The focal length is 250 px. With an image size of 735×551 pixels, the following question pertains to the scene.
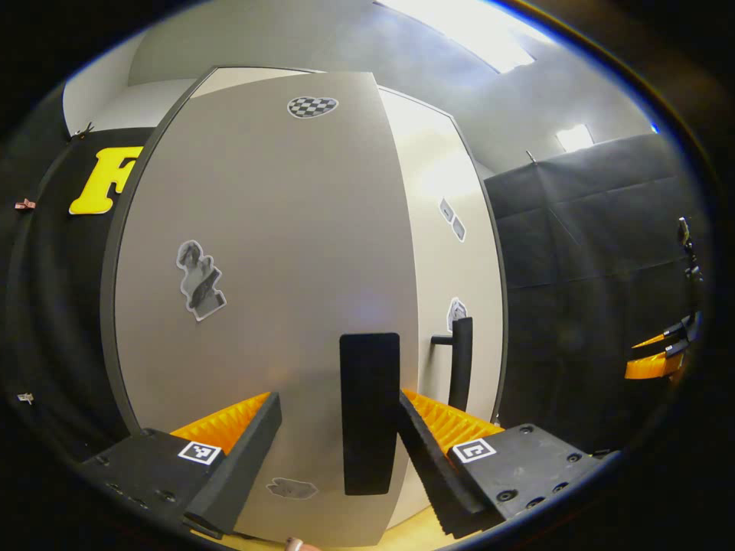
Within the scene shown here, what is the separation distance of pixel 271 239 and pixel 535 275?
47.48 inches

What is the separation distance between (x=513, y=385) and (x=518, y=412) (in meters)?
0.18

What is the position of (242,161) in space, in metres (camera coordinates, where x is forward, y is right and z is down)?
(0.159, -0.097, -0.106)

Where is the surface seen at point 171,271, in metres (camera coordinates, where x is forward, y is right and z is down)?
(0.131, -0.136, -0.004)

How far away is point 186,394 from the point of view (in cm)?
11.7

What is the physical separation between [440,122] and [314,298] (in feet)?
1.72

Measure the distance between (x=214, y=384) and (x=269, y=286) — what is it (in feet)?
0.29

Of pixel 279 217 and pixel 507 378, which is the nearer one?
pixel 279 217

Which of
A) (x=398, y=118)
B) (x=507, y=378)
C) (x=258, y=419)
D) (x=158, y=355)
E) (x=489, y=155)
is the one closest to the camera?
(x=258, y=419)

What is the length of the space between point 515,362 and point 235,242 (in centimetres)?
130.6

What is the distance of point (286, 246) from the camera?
158 mm

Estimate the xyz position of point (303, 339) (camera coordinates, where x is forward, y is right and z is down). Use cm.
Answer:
(14.9, -4.1, 4.7)

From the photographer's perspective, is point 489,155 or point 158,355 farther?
point 489,155

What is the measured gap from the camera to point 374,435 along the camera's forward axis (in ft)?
0.35

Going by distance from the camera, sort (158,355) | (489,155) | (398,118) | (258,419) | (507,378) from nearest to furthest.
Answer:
(258,419), (158,355), (398,118), (507,378), (489,155)

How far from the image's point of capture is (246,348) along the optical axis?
0.452 feet

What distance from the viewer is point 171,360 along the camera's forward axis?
119mm

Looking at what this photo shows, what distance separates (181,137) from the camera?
0.474 ft

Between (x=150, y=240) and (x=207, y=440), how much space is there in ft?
0.53

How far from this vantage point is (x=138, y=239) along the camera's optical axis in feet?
0.41

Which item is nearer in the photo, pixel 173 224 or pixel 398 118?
pixel 173 224

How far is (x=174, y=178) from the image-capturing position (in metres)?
0.14

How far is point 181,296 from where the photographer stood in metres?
0.13
